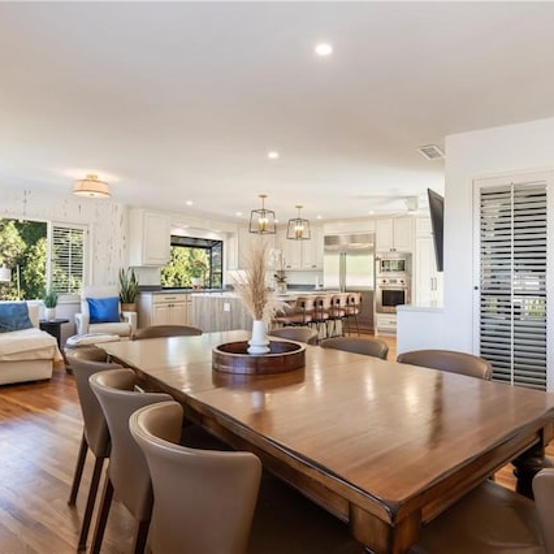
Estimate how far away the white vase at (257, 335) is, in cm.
211.5
